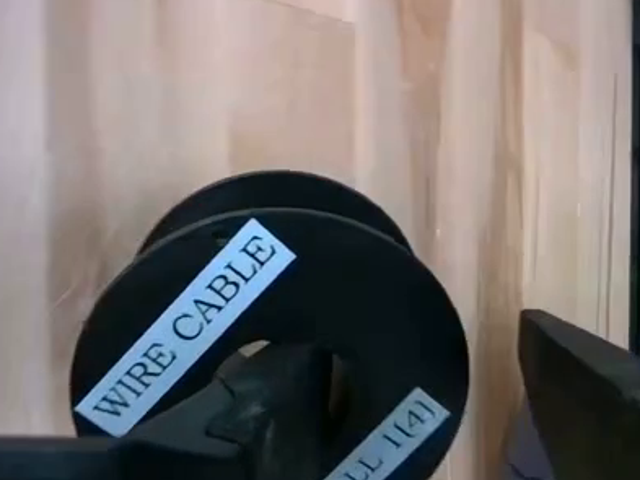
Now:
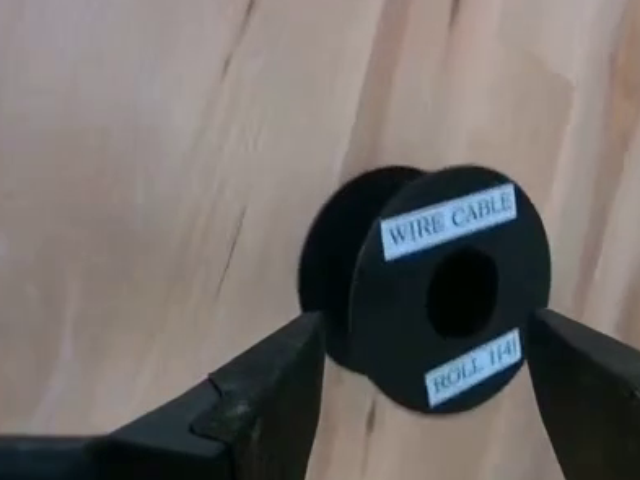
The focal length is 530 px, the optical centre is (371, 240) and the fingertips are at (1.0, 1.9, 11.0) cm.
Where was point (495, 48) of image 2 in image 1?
[233, 3]
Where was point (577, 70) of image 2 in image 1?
[353, 13]
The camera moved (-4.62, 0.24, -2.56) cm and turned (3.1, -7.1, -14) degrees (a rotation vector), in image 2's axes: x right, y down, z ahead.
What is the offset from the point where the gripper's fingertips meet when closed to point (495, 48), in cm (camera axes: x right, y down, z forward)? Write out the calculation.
In image 1: (233, 3)
Lens distortion: small
Without the rotation = (233, 3) rotated by (-3.1, 7.1, 14) degrees = (358, 23)
Parallax in x = 358 − 495 = -137 px
Pixels from centre = 358 − 371 = -13 px
Depth = (focal length × move right − pixels from centre × move ahead) / parallax = (530 × (-4.62) − (-13) × (-2.56)) / (-137) = (-2448.6 − 33.28) / (-137) = -2481.88 / (-137) = 18.1 cm
Right of the camera = (x − centre x) × depth / focal length = (495 − 371) × 18.1 / 530 = 4.2 cm
Down from the camera = (y − centre y) × depth / focal length = (48 − 240) × 18.1 / 530 = -6.6 cm
From the fingertips = (right, down, depth) − fingertips = (4.2, -6.6, 18.1) − (1.0, 1.9, 11.0) = (3.2, -8.5, 7.1) cm
Would the fingertips close on that exact spot? no
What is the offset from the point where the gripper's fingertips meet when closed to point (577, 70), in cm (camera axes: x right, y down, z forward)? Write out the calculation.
In image 1: (353, 13)
Lens distortion: small
Without the rotation = (353, 13) rotated by (-3.1, 7.1, 14) degrees = (469, 54)
Parallax in x = 469 − 577 = -108 px
Pixels from centre = 469 − 371 = 98 px
Depth = (focal length × move right − pixels from centre × move ahead) / parallax = (530 × (-4.62) − 98 × (-2.56)) / (-108) = (-2448.6 − (-250.88)) / (-108) = -2197.72 / (-108) = 20.3 cm
Right of the camera = (x − centre x) × depth / focal length = (577 − 371) × 20.3 / 530 = 7.9 cm
Down from the camera = (y − centre y) × depth / focal length = (70 − 240) × 20.3 / 530 = -6.5 cm
From the fingertips = (right, down, depth) − fingertips = (7.9, -6.5, 20.3) − (1.0, 1.9, 11.0) = (6.9, -8.4, 9.3) cm
Would the fingertips close on that exact spot? no
